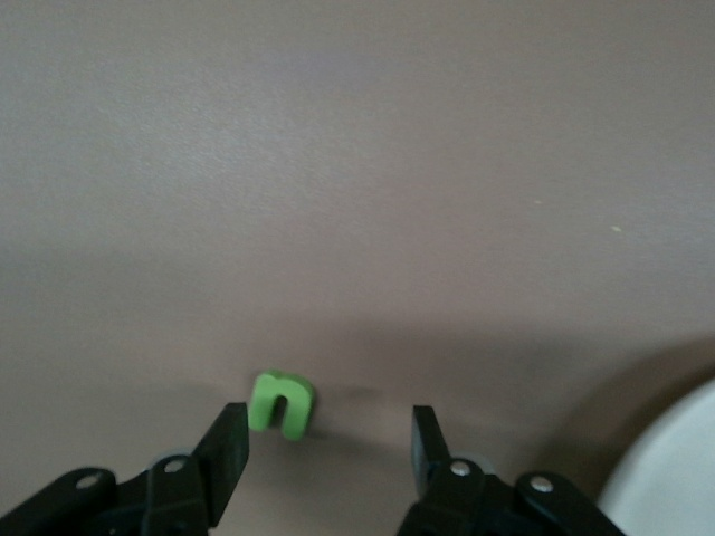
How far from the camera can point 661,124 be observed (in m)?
0.17

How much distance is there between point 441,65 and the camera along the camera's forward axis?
174mm

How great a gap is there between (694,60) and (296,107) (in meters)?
0.16

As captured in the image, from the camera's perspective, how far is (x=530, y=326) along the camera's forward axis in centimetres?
17.7

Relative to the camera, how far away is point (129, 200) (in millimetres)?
180

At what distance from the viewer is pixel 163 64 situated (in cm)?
17.7

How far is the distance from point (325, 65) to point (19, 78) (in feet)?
0.42

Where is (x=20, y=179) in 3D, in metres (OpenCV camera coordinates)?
(-0.144, -0.038, 0.181)

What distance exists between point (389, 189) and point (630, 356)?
0.12 meters

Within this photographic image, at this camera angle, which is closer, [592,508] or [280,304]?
[592,508]

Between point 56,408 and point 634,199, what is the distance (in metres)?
0.26

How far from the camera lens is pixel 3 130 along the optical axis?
0.593 feet

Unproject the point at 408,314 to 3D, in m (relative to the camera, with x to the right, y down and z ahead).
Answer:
(0.020, 0.018, 0.178)

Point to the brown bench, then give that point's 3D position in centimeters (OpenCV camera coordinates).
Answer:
(358, 169), at (-0.1, -4.1, 17.7)

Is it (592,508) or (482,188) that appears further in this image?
(482,188)

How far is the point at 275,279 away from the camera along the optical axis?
17.9 cm

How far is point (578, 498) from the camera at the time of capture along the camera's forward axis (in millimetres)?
100
